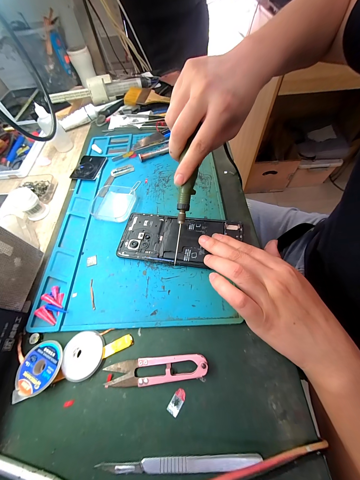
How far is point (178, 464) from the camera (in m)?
0.145
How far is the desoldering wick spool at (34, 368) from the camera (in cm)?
18.2
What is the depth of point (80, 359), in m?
0.185
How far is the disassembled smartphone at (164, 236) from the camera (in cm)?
24.5
